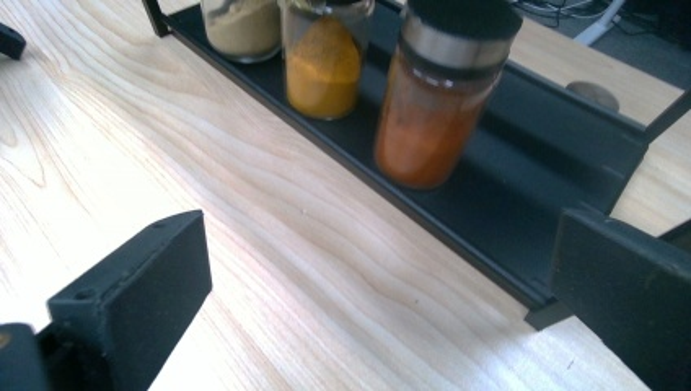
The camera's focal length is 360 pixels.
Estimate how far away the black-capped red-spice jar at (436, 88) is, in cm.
20.0
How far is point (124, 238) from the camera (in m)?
0.217
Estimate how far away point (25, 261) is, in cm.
20.5
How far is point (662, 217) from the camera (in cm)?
26.2
